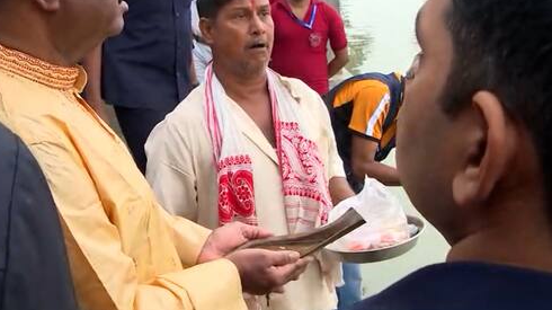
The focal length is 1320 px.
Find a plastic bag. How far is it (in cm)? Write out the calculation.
Position in the image: (375, 219)
Endpoints: (339, 249), (397, 197)
Apparent size = √((397 - 339)² + (249 - 197)²) = 78 px
True size ≈ 18.3 cm
Depth = focal length · true size / apparent size = 1320 · 18.3 / 78 = 309.7 cm
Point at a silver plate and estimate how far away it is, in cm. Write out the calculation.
Position in the image: (381, 250)
Endpoints: (341, 259), (423, 230)
Apparent size = √((423 - 341)² + (259 - 230)²) = 87 px
True size ≈ 19.8 cm
Depth = focal length · true size / apparent size = 1320 · 19.8 / 87 = 300.4 cm
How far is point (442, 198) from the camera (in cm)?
190.0
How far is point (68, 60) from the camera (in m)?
2.516
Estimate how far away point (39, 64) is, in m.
2.461
